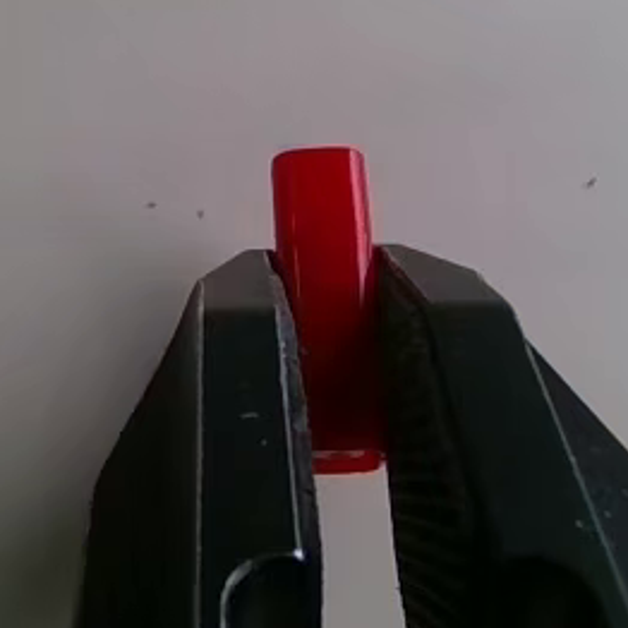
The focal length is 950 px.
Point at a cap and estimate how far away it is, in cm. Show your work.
Position in the image: (324, 243)
Edge pixels: (316, 147), (344, 471)
Size in pixels = √((344 - 316)² + (471 - 147)²) = 325 px
Physical size ≈ 3.2 cm
Depth = focal length · physical size / size in pixels = 950 · 3.2 / 325 = 9.4 cm
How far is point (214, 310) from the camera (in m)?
0.080
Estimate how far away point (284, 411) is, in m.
0.067
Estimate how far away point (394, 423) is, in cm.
8.2
